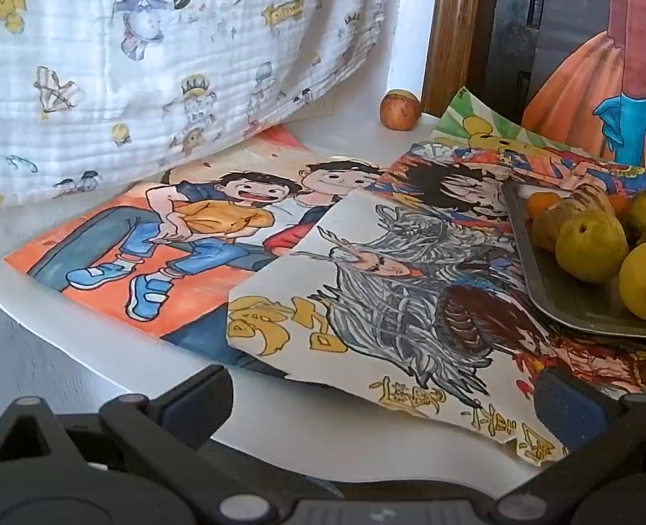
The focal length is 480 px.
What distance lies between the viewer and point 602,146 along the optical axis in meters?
0.914

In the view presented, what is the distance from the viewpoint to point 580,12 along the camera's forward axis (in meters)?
0.805

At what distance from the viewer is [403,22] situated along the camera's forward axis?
2.517 feet

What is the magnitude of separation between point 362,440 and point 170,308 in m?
0.122

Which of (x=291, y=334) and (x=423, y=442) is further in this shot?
(x=291, y=334)

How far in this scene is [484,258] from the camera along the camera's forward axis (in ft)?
1.071

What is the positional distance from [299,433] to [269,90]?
1.205 feet

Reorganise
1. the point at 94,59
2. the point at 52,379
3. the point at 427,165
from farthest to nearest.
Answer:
1. the point at 427,165
2. the point at 94,59
3. the point at 52,379

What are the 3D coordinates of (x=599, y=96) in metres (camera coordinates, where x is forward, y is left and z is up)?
(0.869, -0.601, 0.369)

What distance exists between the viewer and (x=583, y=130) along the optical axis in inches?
36.04

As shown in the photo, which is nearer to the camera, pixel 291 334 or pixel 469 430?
pixel 469 430

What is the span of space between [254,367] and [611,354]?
197 mm

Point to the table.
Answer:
(177, 389)

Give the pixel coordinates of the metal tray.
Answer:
(632, 324)

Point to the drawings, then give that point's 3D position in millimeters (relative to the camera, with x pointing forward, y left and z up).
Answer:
(380, 272), at (298, -36, -6)

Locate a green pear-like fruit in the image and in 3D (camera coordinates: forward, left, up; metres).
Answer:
[591,246], at (0.284, -0.181, 0.010)

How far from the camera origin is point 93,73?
0.877 feet

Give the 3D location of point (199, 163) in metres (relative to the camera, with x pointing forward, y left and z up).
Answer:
(0.435, 0.120, 0.093)

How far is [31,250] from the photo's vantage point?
267mm

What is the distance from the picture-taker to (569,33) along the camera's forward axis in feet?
2.734

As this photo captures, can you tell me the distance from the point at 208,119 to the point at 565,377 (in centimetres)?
35.5
